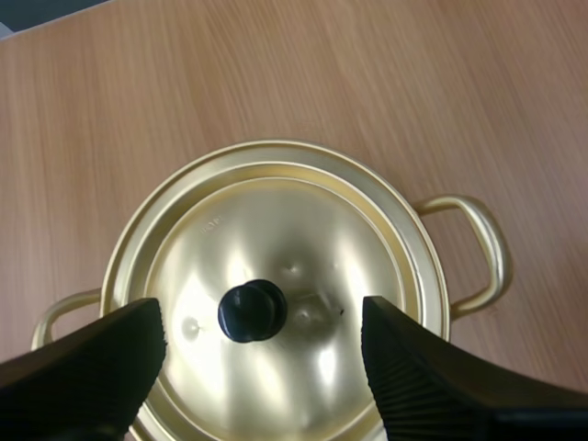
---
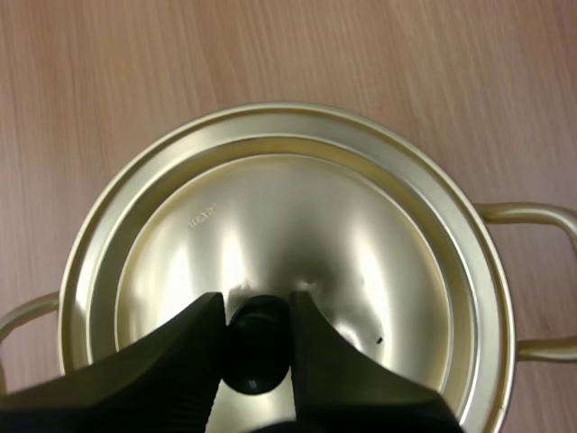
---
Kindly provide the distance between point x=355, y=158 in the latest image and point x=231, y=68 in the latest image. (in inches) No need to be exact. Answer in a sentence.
Point x=231, y=68 in the latest image lies at a distance from point x=355, y=158 in the latest image of about 5 inches.
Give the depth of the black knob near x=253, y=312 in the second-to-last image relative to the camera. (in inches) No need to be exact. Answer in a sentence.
Relative to the camera, the black knob near x=253, y=312 in the second-to-last image sits at a depth of 6 inches.
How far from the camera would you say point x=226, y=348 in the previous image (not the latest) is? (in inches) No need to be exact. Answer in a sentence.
The distance from the camera to point x=226, y=348 in the previous image (not the latest) is 7 inches.
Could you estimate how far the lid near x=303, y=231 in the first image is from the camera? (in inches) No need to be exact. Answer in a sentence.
From the look of it, the lid near x=303, y=231 in the first image is 7 inches from the camera.
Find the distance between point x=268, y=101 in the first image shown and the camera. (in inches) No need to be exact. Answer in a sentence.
The photo places point x=268, y=101 in the first image shown at a depth of 11 inches.
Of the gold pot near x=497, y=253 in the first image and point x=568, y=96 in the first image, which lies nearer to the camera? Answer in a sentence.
Of the gold pot near x=497, y=253 in the first image and point x=568, y=96 in the first image, the shallower in depth is the gold pot near x=497, y=253 in the first image.
